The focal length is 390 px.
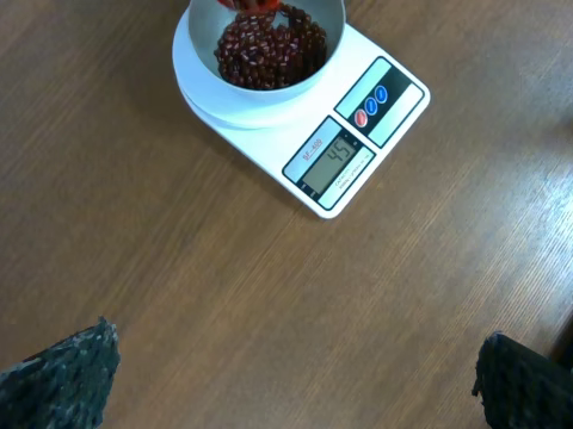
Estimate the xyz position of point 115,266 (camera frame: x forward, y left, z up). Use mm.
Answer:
(360, 156, -47)

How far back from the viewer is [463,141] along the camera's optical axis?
35.2 centimetres

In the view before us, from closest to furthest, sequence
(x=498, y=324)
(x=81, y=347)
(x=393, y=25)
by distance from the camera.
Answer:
(x=81, y=347) < (x=498, y=324) < (x=393, y=25)

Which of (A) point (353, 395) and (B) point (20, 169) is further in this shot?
(B) point (20, 169)

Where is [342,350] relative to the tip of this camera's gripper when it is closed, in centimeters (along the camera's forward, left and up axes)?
(23.8, -4.5, -8.5)

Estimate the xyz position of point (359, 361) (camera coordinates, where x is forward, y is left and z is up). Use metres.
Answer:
(0.331, -0.063, -0.127)

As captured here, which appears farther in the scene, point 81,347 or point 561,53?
point 561,53

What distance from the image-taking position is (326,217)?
33.7 cm

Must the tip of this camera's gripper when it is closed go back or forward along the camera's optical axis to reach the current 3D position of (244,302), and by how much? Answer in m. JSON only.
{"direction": "forward", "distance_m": 0.251}

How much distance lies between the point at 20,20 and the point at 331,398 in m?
0.480

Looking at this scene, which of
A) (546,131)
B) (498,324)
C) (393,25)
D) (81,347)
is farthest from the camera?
(393,25)

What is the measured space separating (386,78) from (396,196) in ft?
0.352

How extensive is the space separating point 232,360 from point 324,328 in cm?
8.5

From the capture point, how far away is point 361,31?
0.376 m

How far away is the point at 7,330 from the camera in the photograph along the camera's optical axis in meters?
0.359

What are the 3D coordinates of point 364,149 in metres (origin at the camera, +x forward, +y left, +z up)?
(0.342, -0.070, 0.058)

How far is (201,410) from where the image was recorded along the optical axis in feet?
1.099

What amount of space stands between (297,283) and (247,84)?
0.177 meters

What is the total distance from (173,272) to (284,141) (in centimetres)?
15.4

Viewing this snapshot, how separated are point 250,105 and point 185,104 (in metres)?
0.086

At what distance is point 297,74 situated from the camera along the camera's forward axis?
32.5 centimetres

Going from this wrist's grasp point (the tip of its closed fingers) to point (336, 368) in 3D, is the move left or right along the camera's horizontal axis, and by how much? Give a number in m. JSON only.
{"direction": "right", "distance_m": 0.039}

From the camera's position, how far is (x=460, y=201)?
34.4cm

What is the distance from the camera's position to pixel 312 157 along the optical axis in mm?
340

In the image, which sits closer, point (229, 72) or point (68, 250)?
point (229, 72)

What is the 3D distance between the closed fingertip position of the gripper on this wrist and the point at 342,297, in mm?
252

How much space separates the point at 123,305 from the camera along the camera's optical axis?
1.162ft
